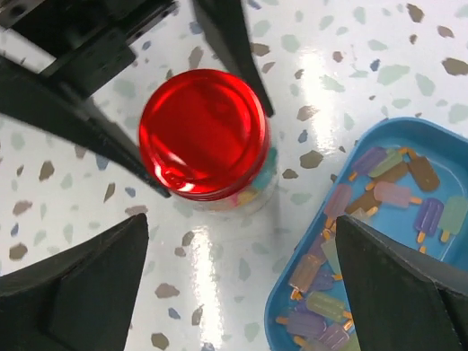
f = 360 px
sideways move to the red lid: 1.7 cm left
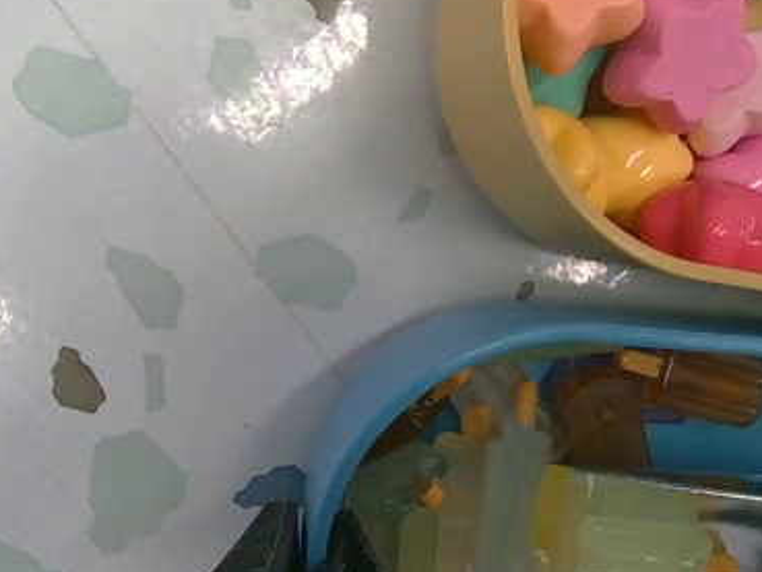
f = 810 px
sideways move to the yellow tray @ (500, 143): 3.0 cm right
